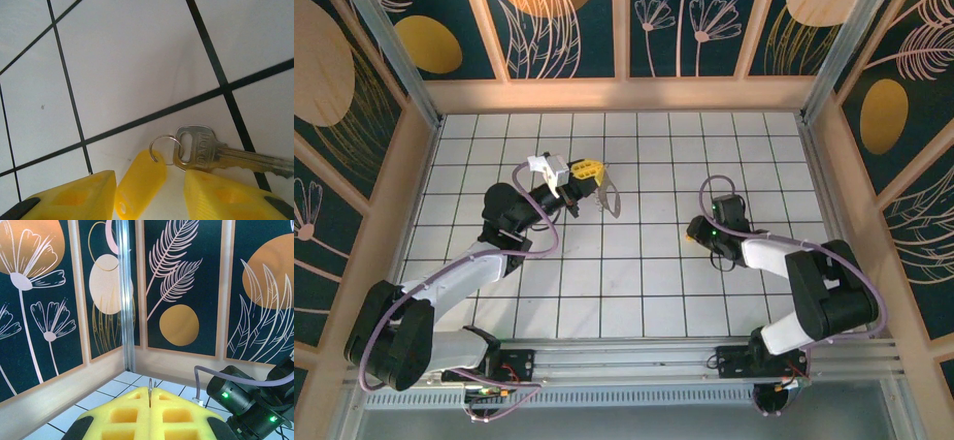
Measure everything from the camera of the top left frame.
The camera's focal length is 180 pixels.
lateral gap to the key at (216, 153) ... Right by 3.1 centimeters
